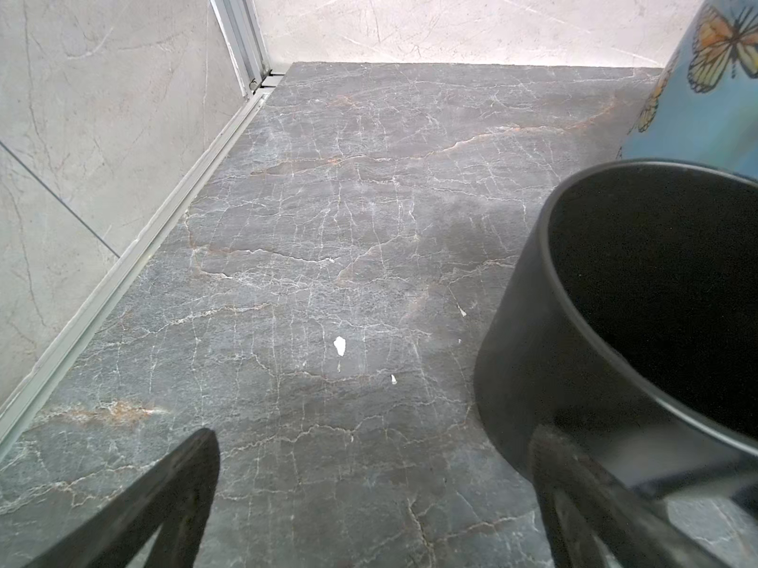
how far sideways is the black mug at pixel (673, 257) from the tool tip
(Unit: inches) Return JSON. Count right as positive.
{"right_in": 4.3}
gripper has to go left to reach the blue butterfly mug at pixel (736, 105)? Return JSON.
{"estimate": false}
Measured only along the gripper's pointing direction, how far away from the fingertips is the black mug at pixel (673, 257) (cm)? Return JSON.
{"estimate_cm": 4.4}
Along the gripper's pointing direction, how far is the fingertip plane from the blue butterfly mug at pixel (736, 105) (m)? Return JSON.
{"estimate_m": 0.086}
